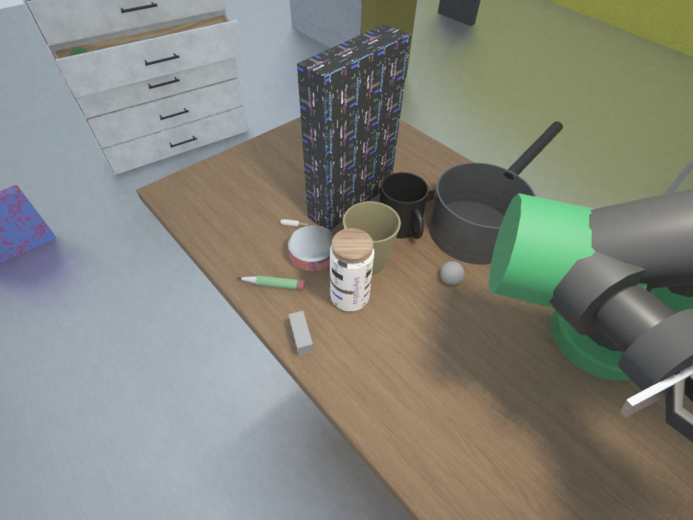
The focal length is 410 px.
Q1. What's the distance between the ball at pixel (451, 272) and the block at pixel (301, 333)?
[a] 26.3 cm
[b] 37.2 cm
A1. a

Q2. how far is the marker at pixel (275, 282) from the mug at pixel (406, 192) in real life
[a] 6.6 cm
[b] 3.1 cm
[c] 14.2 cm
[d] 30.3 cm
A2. d

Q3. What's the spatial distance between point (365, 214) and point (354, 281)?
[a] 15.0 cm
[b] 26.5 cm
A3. a

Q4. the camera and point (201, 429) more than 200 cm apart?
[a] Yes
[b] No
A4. b

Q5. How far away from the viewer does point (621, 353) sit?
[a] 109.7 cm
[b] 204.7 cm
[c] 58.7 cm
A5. c

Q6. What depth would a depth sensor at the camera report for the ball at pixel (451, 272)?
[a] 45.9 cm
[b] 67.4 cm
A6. b

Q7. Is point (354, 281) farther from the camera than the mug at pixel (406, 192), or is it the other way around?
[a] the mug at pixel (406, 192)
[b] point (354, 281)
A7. a

